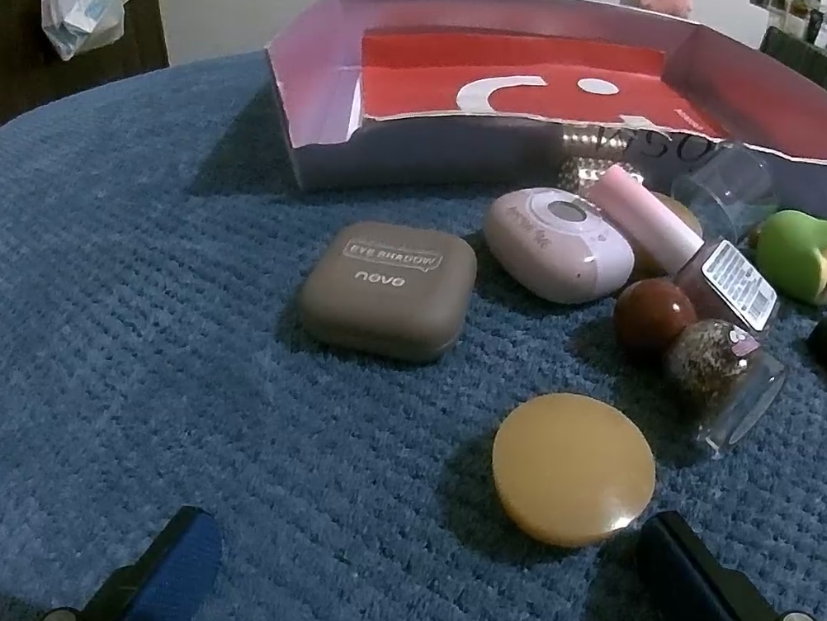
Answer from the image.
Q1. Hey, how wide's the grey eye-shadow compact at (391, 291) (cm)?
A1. Best guess: 4.8 cm.

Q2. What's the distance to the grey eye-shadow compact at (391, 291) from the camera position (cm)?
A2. Depth: 14.3 cm.

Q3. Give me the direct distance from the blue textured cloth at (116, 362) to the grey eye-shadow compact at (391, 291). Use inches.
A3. 3.7 in or so.

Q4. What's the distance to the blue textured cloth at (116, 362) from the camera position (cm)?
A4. Maybe 14.6 cm.

